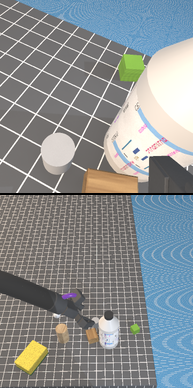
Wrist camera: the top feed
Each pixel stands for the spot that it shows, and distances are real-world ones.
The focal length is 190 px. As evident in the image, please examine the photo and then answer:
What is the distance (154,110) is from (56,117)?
0.428 feet

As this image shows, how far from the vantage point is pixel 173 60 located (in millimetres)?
99

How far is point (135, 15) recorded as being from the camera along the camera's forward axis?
6.532 feet

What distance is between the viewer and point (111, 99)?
0.236 metres

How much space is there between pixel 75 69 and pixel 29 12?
0.140 meters

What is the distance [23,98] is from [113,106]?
0.109m

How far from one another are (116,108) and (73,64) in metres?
0.086

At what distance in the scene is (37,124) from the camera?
0.200 m

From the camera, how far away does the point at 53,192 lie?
6.61 inches

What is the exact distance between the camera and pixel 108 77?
25.5cm

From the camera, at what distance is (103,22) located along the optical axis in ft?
6.010

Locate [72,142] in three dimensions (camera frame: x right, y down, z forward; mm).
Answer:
(-21, 40, 161)

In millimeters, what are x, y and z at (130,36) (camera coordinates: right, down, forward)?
(318, -569, 1785)

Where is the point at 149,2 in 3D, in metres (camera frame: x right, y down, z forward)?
(0.600, -1.070, 2.176)

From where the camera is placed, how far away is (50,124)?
0.202m

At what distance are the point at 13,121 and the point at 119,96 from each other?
0.131 m

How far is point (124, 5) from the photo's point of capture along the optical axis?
2063 mm
